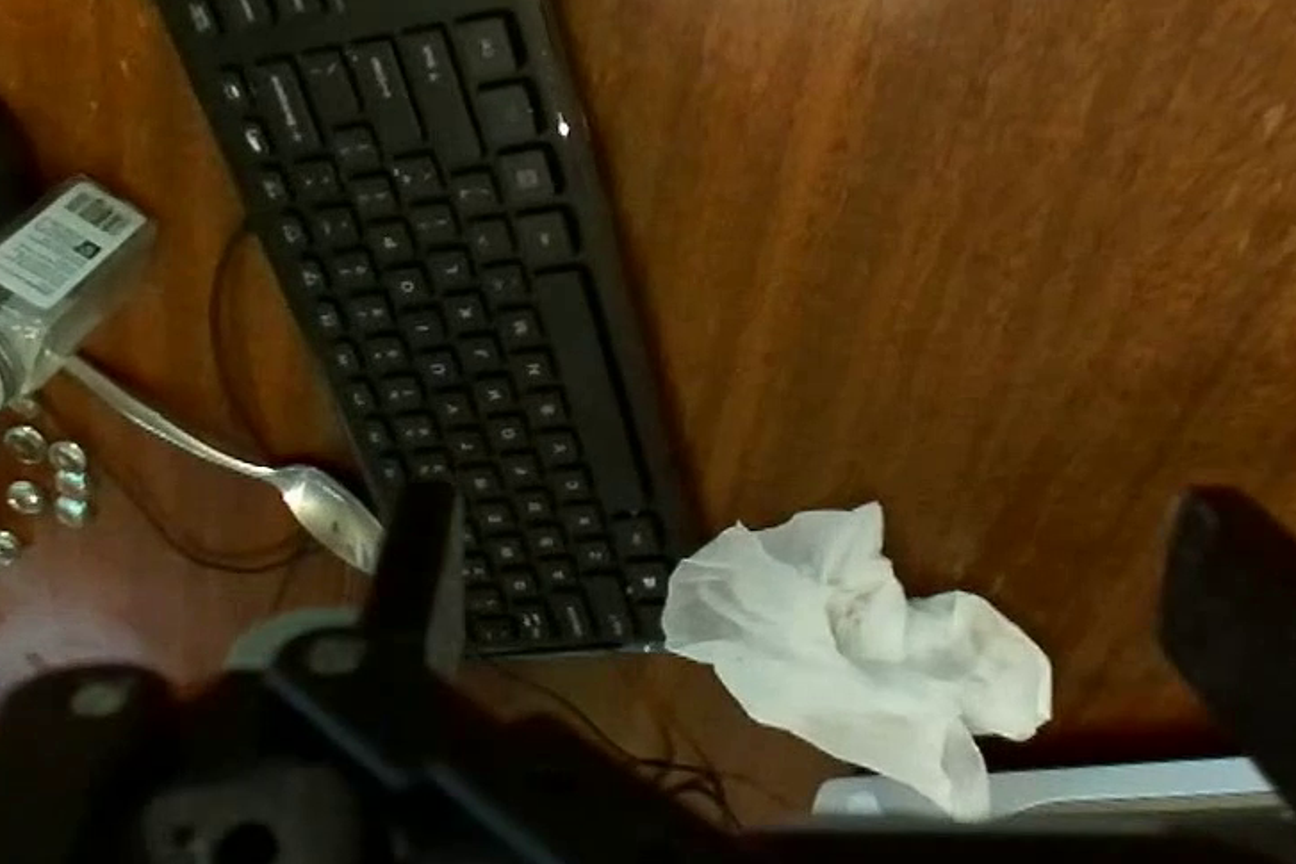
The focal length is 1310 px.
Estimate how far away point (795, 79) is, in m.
0.422
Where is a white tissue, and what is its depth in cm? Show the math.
Location: (886, 674)
Endpoints: (722, 532), (976, 745)
Size in the image = sqrt((976 - 722)^2 + (745 - 532)^2) = 331 px
Actual size ≈ 13.2 cm
Depth = focal length * actual size / size in the image = 1310 * 13.2 / 331 = 52.2 cm
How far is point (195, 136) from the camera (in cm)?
50.5
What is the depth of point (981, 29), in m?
0.396
